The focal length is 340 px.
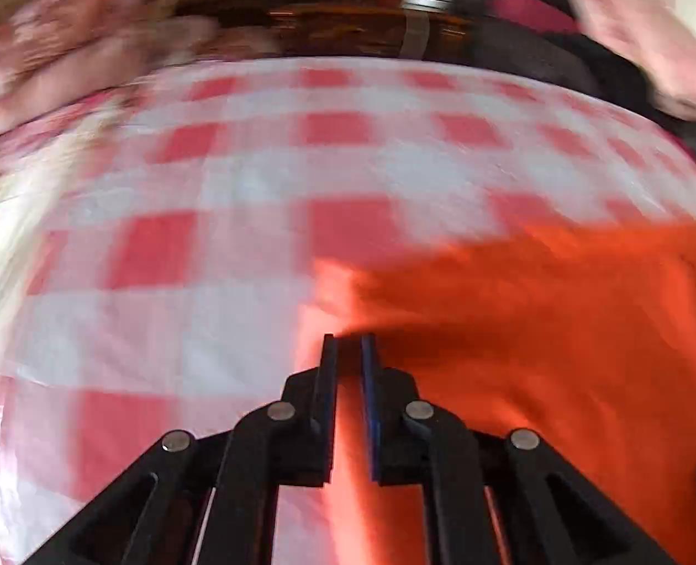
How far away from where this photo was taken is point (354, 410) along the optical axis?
11.5 centimetres

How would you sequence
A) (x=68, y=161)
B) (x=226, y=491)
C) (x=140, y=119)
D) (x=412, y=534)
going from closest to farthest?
(x=226, y=491) < (x=412, y=534) < (x=68, y=161) < (x=140, y=119)

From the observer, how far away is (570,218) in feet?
0.64

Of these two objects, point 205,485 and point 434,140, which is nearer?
point 205,485

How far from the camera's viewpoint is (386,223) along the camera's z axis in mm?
181

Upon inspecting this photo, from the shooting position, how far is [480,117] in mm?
270

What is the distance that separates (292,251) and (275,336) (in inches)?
1.85

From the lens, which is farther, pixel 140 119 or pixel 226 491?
pixel 140 119

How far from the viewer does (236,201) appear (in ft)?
0.61

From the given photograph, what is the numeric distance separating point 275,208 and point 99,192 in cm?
14.1

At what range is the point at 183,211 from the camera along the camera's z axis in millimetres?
182

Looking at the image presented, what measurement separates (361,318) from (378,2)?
3.628ft

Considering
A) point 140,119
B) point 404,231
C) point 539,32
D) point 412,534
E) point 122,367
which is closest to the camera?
point 412,534

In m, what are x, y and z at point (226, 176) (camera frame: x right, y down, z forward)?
(-0.079, -0.067, 0.201)

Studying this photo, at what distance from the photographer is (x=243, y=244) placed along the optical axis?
16.9cm

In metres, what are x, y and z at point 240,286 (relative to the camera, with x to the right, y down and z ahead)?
(-0.051, 0.002, 0.154)

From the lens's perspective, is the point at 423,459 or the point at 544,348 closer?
the point at 423,459

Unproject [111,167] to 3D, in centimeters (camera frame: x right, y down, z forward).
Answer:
(-18.7, -8.7, 20.8)

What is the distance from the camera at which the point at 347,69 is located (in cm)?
31.9

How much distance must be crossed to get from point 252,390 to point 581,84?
792mm

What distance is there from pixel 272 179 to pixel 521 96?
32.4 cm

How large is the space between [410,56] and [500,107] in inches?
29.23

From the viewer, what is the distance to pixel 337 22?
75.1 centimetres
